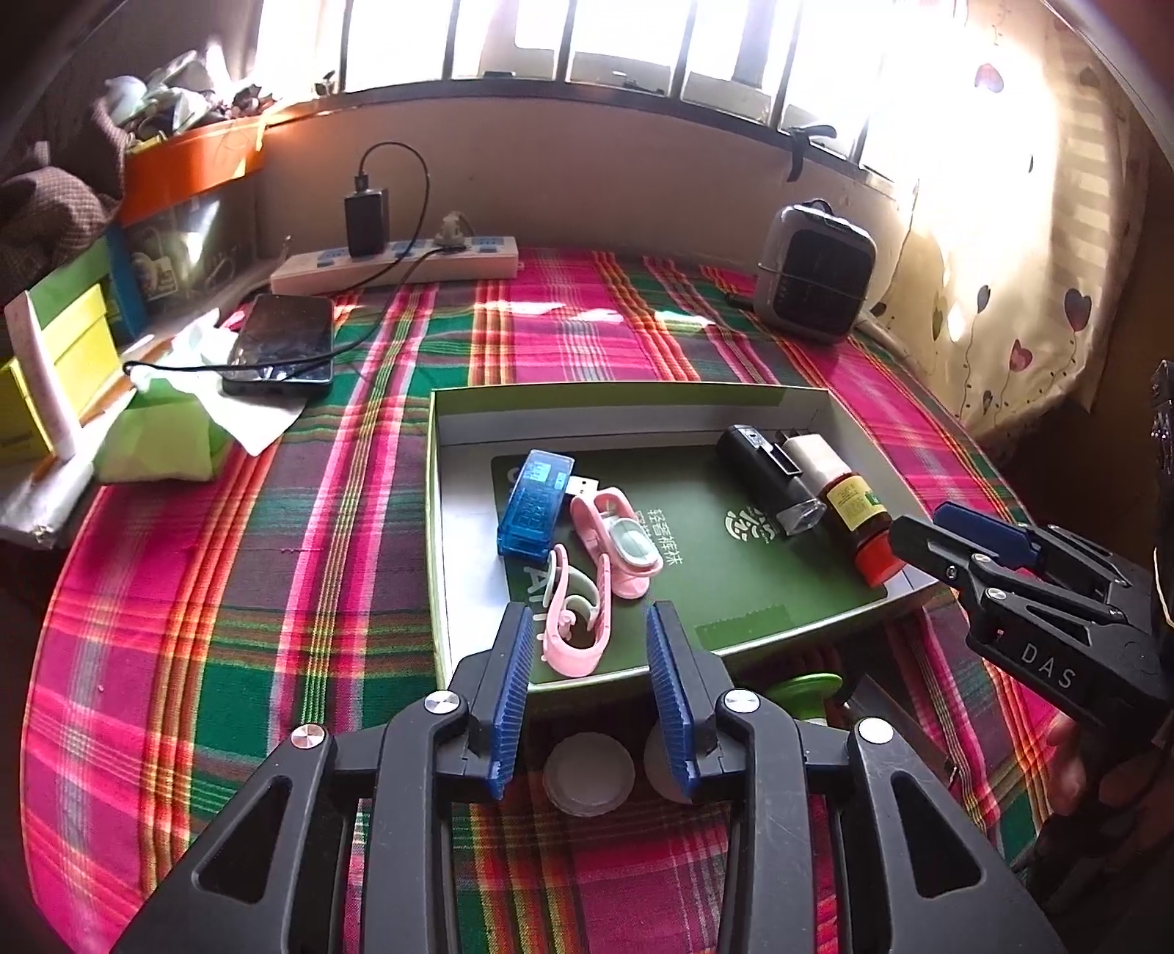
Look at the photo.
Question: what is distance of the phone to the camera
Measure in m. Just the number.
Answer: 0.244

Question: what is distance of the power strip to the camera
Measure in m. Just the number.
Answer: 0.377

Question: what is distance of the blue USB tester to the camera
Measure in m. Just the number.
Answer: 0.184

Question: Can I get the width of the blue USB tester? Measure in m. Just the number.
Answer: 0.022

